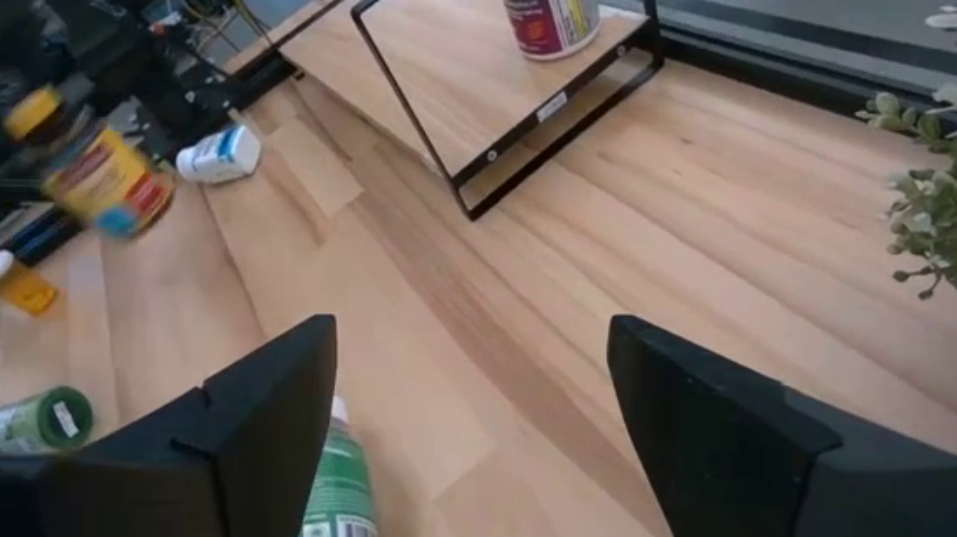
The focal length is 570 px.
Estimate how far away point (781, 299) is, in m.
0.296
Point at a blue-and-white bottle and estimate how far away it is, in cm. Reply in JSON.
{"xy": [222, 154], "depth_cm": 59.6}
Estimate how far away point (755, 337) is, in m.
0.290
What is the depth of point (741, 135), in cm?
37.3
